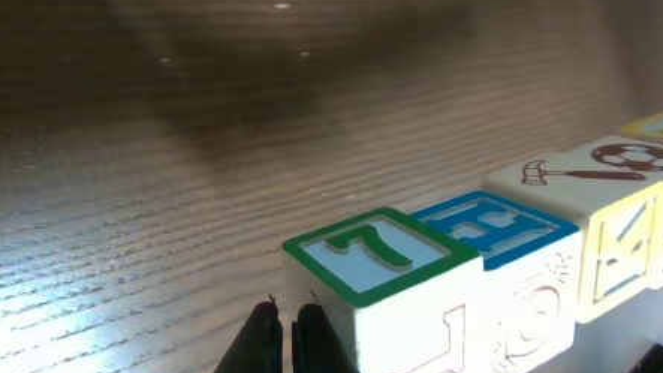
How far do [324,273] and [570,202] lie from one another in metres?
0.064

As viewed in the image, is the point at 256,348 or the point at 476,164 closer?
the point at 256,348

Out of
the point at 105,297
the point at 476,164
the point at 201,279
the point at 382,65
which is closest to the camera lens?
the point at 105,297

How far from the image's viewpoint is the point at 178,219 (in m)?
0.145

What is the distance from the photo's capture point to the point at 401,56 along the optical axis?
0.646ft

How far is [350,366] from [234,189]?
0.096 metres

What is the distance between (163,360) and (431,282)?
10.0cm

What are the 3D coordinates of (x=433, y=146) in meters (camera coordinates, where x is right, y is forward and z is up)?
(0.045, 0.223, 0.018)

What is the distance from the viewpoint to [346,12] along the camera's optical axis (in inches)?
6.82

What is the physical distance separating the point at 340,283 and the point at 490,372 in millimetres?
42

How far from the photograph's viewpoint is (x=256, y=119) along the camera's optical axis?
0.157 meters

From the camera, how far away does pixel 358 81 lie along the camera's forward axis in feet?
0.602

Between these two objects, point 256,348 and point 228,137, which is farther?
point 228,137

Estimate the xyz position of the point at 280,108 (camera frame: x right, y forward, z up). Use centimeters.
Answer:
(-1.7, 16.2, 2.6)

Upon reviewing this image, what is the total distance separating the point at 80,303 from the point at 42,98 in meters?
0.057

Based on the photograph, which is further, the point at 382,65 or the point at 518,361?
the point at 382,65

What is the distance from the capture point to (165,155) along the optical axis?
0.452 feet

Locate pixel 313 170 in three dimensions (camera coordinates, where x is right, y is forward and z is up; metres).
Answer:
(-0.007, 0.177, 0.006)

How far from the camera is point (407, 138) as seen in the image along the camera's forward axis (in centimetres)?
21.0

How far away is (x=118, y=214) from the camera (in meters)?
0.132

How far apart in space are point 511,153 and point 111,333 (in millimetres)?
216

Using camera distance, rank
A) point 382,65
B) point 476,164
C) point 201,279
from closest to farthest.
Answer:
point 201,279
point 382,65
point 476,164

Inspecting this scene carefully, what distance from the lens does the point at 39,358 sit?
12.5cm
